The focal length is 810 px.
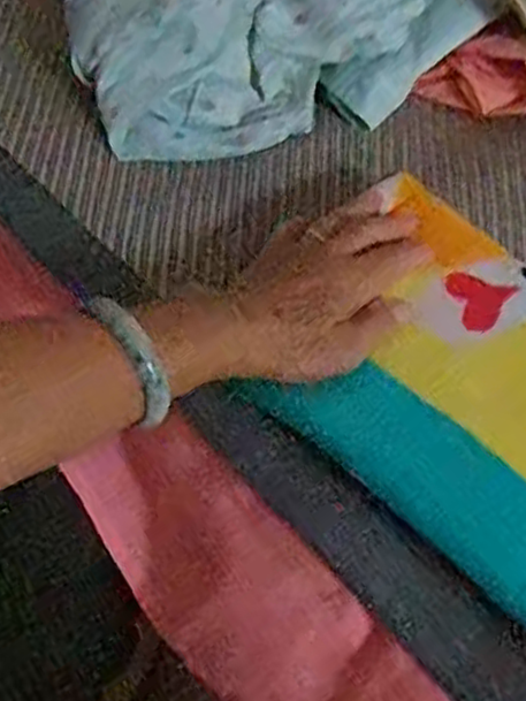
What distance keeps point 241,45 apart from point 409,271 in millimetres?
224

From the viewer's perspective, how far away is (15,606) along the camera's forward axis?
1.797 feet

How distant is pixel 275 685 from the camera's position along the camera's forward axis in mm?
446

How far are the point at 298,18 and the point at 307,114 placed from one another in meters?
0.068

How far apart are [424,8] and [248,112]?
14.7cm

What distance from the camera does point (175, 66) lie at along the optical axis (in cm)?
57.9

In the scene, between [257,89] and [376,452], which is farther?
[257,89]

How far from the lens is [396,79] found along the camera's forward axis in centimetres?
60.0

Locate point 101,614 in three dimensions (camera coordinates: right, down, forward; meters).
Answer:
(-0.116, 0.190, 0.576)

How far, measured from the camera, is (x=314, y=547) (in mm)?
452

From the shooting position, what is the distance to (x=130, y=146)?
0.592 m

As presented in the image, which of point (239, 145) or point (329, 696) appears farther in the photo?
point (239, 145)

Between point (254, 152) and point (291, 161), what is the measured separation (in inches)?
1.11

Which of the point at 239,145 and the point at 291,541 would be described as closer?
the point at 291,541

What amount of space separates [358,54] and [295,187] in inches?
4.32

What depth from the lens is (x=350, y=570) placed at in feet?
1.455

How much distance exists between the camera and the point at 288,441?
0.457 meters

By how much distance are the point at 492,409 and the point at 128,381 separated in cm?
20.2

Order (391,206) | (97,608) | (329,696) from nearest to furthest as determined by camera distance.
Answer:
(329,696)
(391,206)
(97,608)

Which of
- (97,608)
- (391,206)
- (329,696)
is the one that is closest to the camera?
(329,696)

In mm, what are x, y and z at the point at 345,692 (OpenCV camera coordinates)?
(44, 181, 431)

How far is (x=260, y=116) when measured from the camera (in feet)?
1.972

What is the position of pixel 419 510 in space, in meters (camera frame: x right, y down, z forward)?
(0.084, 0.086, 0.439)
